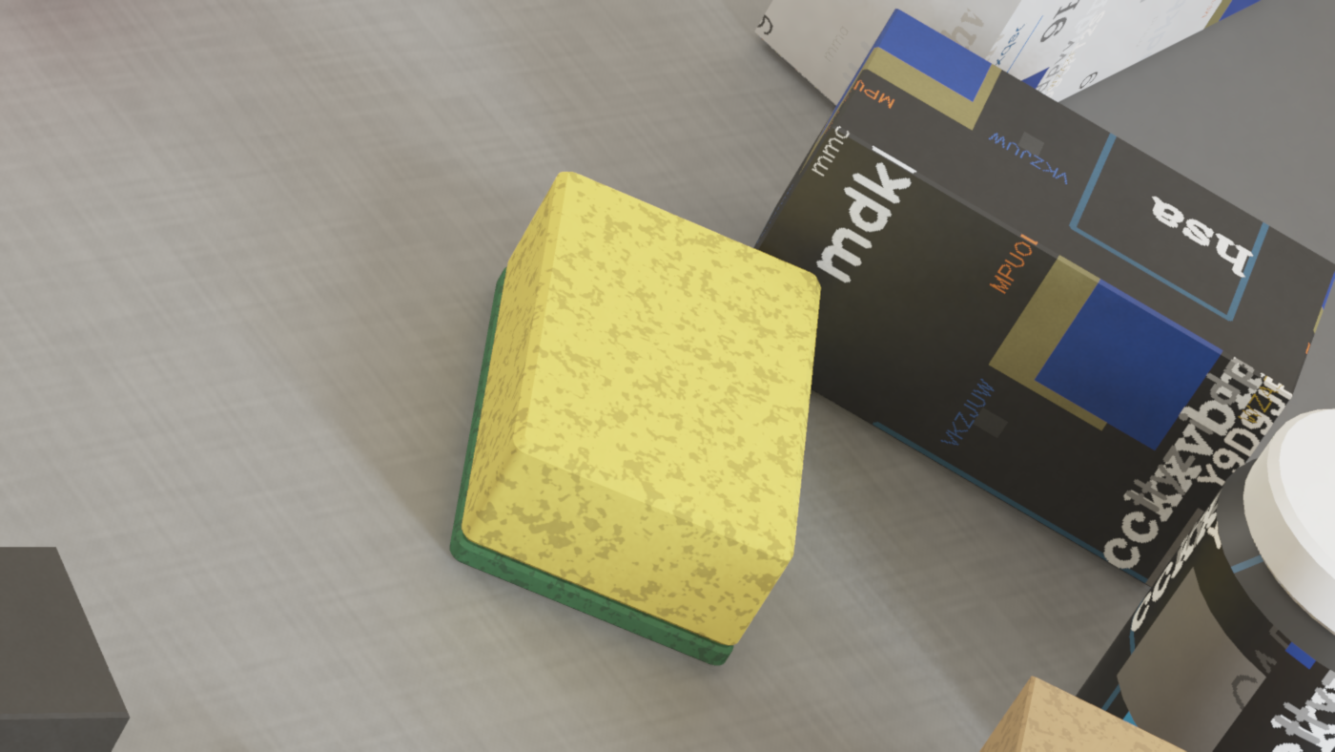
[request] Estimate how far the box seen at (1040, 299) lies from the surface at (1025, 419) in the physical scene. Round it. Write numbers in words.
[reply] three centimetres
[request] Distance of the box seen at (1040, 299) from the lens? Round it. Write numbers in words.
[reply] one hundred thirty-four centimetres
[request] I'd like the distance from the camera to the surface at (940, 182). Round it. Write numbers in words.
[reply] one hundred thirty-three centimetres
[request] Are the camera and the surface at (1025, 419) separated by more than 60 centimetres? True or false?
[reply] true
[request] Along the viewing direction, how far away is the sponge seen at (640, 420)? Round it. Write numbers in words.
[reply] one hundred twenty-seven centimetres
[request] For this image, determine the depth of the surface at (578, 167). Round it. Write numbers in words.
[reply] one hundred forty centimetres
